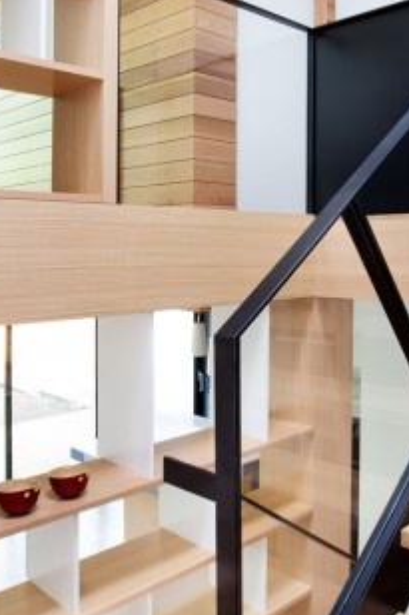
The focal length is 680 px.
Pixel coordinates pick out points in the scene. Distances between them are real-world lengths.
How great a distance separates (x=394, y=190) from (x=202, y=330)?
114 centimetres

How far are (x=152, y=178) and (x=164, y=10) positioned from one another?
0.66m

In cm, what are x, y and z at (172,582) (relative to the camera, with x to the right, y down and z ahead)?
(-12, 106, 281)

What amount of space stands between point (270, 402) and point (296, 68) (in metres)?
2.32

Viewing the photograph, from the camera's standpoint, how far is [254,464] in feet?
3.98

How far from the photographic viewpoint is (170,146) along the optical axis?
2.81 metres

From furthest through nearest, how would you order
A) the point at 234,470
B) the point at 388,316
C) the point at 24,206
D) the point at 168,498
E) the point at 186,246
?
the point at 168,498 > the point at 186,246 > the point at 24,206 > the point at 388,316 > the point at 234,470

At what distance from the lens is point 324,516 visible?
1.44 m

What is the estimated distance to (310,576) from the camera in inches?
52.9

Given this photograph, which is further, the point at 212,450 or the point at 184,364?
the point at 184,364

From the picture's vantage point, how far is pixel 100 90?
224 cm

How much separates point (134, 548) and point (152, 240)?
4.59ft

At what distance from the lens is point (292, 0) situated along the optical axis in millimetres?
4000

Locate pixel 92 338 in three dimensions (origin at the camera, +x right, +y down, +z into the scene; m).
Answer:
(-0.73, 0.19, 4.64)

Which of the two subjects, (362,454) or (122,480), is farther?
(122,480)

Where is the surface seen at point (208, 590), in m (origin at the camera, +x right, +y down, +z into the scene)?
(0.02, 1.02, 2.62)

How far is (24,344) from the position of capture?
15.2ft

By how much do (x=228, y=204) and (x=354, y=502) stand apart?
1908mm

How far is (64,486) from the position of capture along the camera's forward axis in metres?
2.56

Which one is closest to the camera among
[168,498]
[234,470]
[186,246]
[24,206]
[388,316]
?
[234,470]

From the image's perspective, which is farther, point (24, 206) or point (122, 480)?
point (122, 480)

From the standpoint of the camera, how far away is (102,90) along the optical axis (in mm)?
2229

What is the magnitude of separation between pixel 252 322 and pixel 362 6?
3.54 metres
